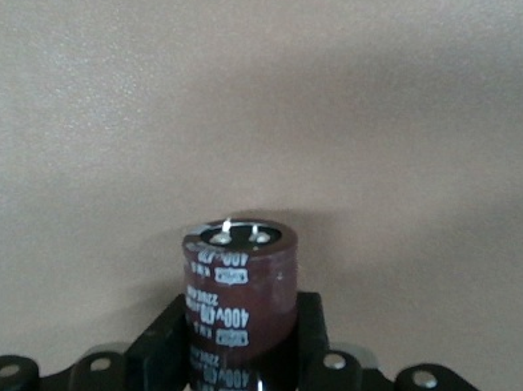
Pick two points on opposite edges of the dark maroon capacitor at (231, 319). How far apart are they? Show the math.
Real size ≈ 2.7 cm
Endpoints: (186, 319), (296, 319)
Size in the image = 296 - 186 = 110 px
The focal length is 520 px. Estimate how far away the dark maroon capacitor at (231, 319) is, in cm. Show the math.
Distance from the camera = focal length * real size / size in the image = 520 * 2.7 / 110 = 12.8 cm
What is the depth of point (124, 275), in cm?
16.5
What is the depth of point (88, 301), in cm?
16.5
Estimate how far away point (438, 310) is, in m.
0.167
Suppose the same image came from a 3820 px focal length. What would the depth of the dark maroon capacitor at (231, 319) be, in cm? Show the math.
Distance from the camera = focal length * real size / size in the image = 3820 * 2.7 / 110 = 93.8 cm
